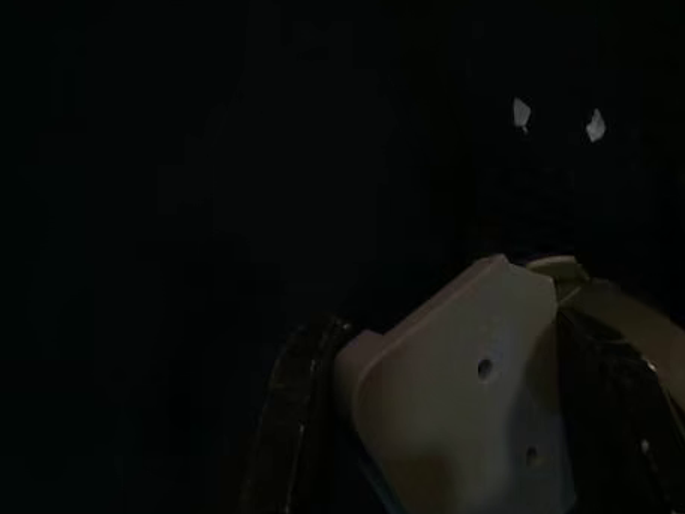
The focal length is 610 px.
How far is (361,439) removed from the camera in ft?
0.295

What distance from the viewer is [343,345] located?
103 millimetres

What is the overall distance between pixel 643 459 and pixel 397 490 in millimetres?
40

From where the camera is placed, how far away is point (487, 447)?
0.330ft

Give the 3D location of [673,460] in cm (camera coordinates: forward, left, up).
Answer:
(6.9, -3.8, -2.4)

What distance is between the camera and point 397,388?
0.091 metres

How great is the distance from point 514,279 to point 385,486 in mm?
40

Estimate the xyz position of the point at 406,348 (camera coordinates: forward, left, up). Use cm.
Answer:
(9.3, -1.0, -1.4)

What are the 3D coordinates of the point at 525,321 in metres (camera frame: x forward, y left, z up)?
(0.101, -0.031, -0.011)

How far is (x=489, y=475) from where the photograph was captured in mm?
101

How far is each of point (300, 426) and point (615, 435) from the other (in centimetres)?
4.1

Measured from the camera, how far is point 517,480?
10.4 centimetres

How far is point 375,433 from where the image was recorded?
0.090 m

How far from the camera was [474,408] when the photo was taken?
0.099m

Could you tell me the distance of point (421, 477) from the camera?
0.317ft
